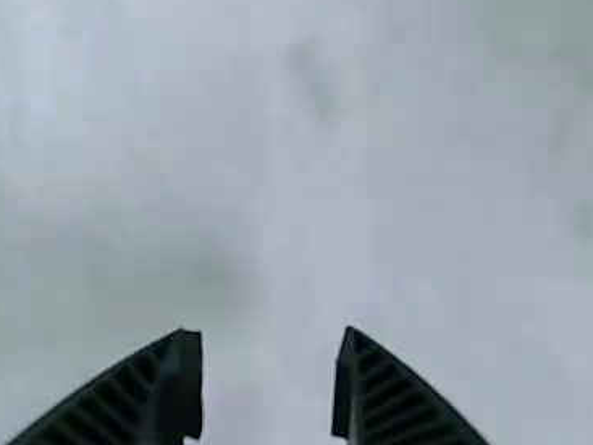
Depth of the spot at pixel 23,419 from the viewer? about 0.158m
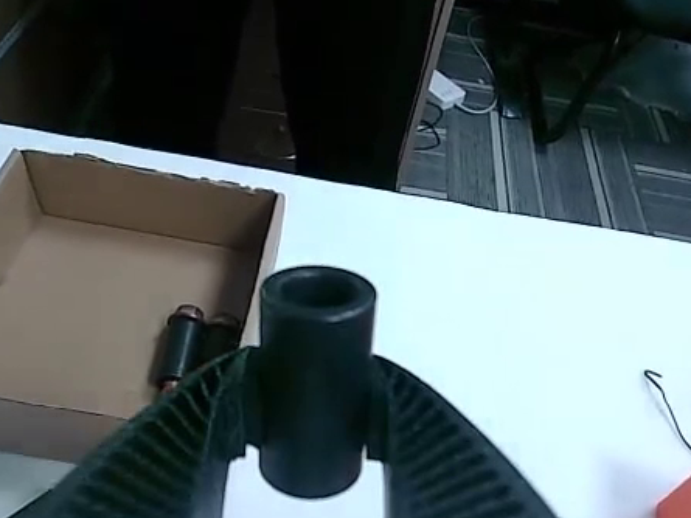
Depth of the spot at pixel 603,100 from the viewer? about 1.863m
